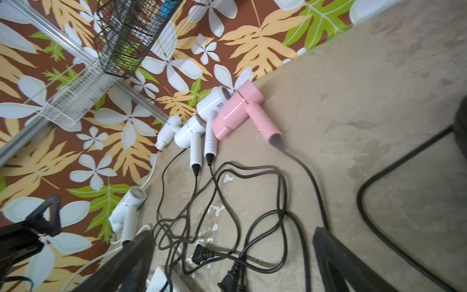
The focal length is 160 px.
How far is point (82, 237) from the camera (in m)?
0.623
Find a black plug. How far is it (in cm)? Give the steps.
Location: (202, 254)
Opposite edges: (198, 264), (206, 247)
Apparent size = √((206 − 198)² + (264 − 247)²) = 19 px
Physical size ≈ 3.3 cm
Distance from the camera = focal length × physical size ÷ apparent size = 160 × 3.3 ÷ 19 = 27.8 cm
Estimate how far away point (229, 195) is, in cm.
34.5
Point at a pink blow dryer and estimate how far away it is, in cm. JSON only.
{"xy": [242, 105], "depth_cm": 41.0}
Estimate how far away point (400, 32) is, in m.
0.277
